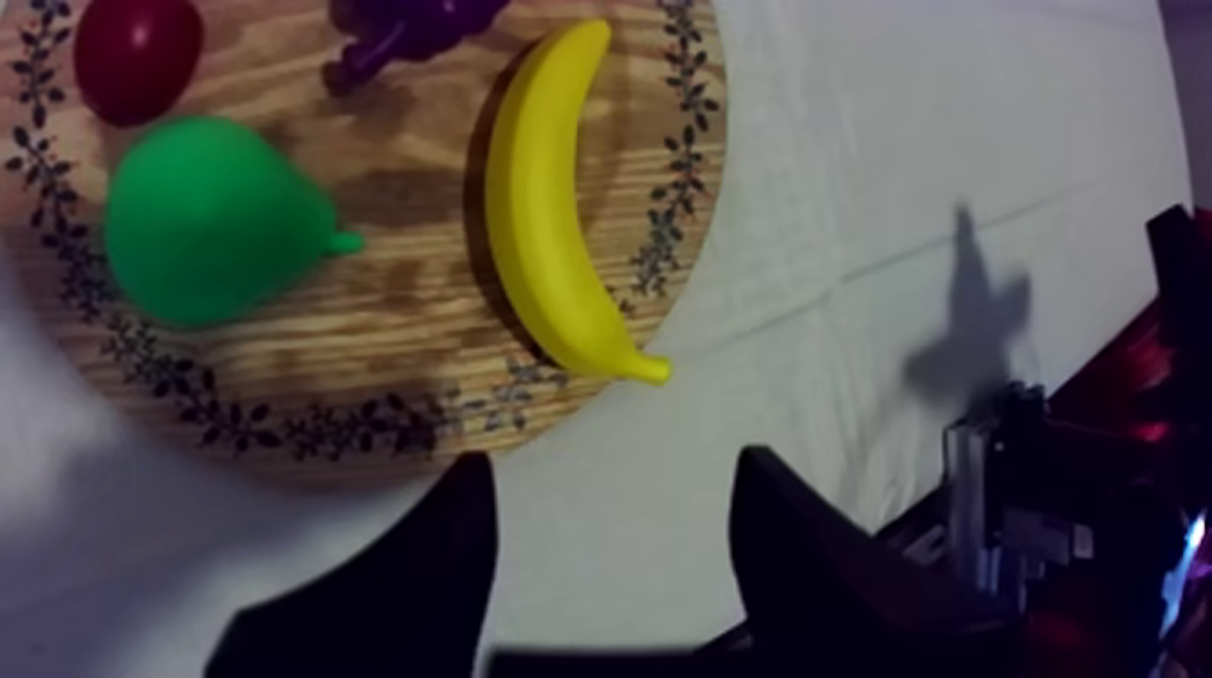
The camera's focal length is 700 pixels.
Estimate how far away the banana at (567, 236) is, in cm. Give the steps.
True size ≈ 14.1 cm
Opposite edges: (534, 49), (593, 375)
Size in pixels = √((593 - 534)² + (375 - 49)²) = 331 px
Depth = focal length × true size / size in pixels = 700 × 14.1 / 331 = 29.8 cm
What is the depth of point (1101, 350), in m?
0.566
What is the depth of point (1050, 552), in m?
0.395
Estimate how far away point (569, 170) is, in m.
0.273
